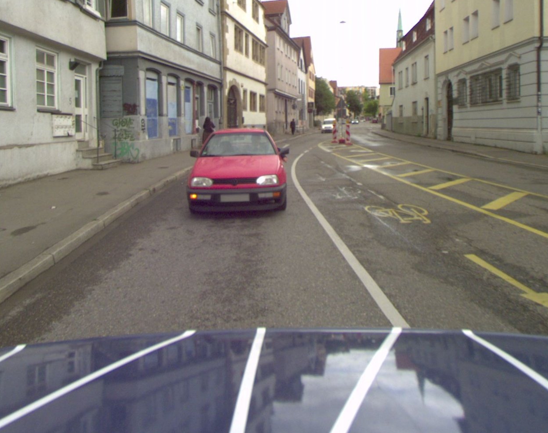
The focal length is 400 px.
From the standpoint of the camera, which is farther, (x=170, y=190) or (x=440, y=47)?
(x=440, y=47)

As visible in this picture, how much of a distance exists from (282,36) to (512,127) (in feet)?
84.5

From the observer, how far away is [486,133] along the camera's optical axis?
64.4 feet

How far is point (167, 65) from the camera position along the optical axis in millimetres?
15225

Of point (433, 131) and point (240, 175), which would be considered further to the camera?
point (433, 131)

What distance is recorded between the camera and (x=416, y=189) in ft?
31.1

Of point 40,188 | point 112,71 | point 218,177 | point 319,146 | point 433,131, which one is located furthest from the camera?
point 433,131

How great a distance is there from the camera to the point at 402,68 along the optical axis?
119ft

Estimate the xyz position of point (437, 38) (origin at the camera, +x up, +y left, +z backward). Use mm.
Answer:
(11865, -10966, -25351)

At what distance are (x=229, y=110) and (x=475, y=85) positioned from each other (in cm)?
1423

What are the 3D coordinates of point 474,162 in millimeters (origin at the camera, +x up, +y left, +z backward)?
(2060, -7494, -15219)

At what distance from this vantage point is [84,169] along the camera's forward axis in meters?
11.8

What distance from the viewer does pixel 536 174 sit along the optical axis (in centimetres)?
1224

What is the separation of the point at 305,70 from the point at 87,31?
4556 centimetres

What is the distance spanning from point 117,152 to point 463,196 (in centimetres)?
1108

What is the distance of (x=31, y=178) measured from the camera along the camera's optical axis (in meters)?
9.54

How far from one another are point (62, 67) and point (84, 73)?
1661mm

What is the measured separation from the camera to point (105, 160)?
12548mm

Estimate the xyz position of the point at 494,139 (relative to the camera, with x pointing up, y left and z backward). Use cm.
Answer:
(368, -1039, -1897)

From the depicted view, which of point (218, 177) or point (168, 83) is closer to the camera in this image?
point (218, 177)

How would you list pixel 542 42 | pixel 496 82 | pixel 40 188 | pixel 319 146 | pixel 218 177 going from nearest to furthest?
pixel 218 177
pixel 40 188
pixel 542 42
pixel 496 82
pixel 319 146

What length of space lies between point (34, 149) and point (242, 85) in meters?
18.3

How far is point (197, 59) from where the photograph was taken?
18680 millimetres
